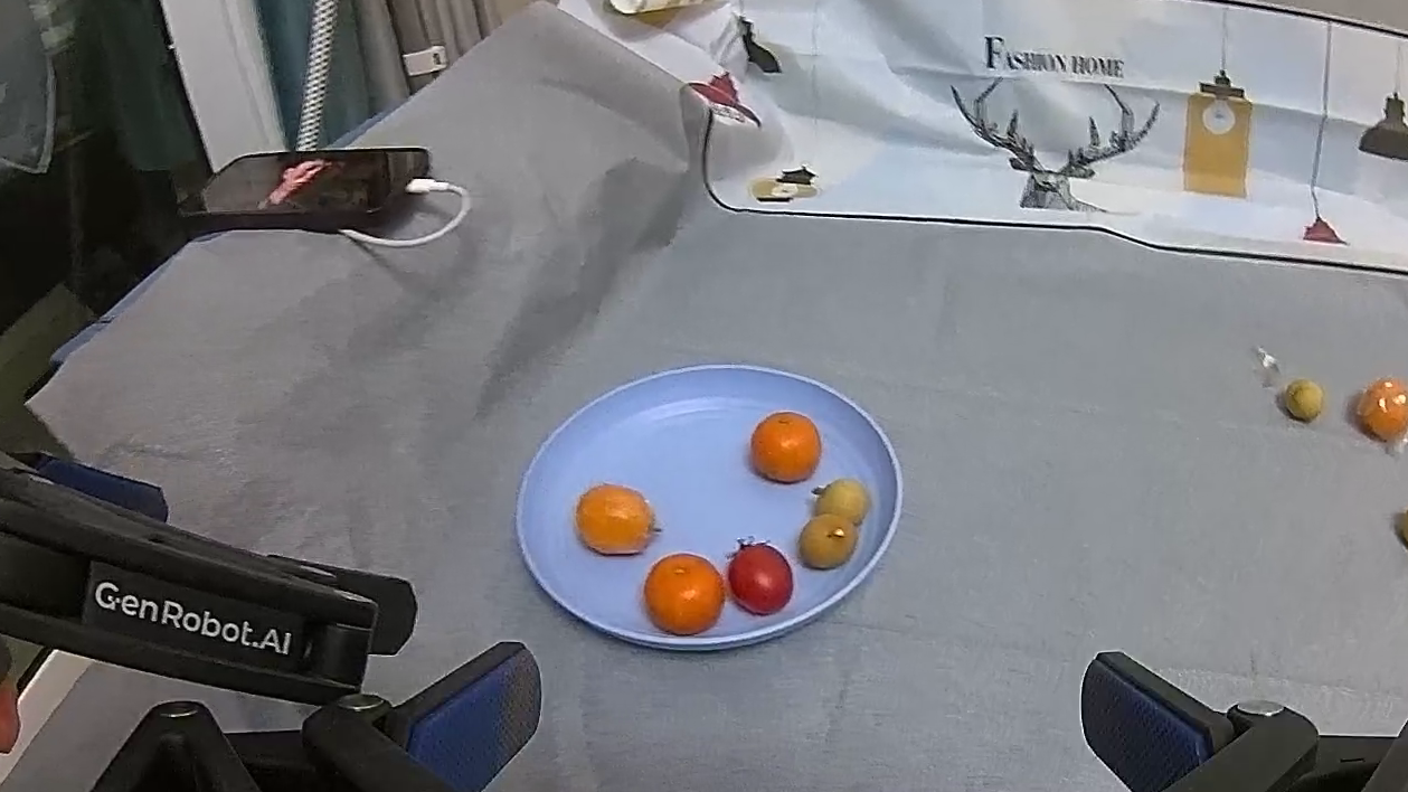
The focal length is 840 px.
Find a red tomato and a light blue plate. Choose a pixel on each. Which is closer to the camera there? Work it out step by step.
Red tomato: pixel (759, 577), depth ≈ 38.3 cm
Light blue plate: pixel (597, 445), depth ≈ 46.9 cm
Compare the depths: 38.3 < 46.9
Closer to the camera: red tomato
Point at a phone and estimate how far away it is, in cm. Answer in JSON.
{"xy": [312, 184], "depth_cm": 40.9}
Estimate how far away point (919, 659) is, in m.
0.376
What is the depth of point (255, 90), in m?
0.896
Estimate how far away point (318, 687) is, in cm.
12.3
